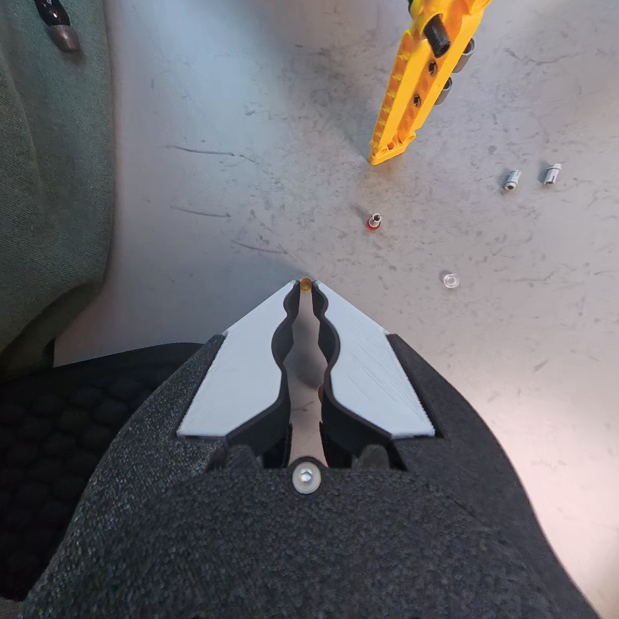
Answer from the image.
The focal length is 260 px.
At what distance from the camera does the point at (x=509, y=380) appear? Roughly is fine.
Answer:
around 15 centimetres
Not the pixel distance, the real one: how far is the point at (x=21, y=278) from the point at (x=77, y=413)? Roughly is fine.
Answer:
around 8 centimetres
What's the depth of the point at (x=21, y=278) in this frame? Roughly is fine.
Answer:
around 13 centimetres
